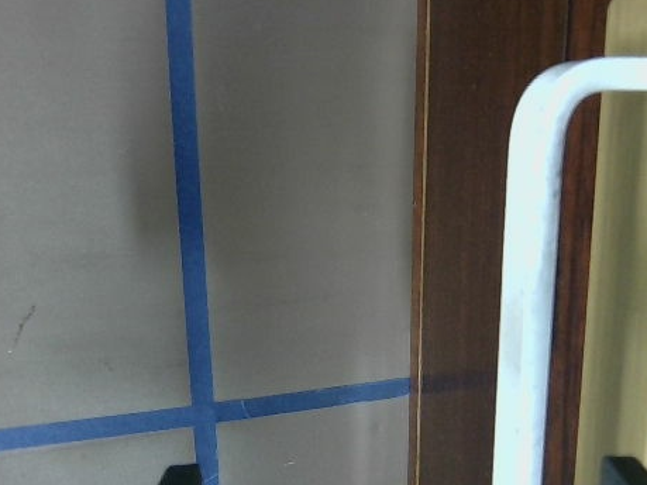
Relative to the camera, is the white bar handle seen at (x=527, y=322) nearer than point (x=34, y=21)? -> Yes
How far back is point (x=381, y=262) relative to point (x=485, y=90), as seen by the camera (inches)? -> My estimate is 3.0 inches.
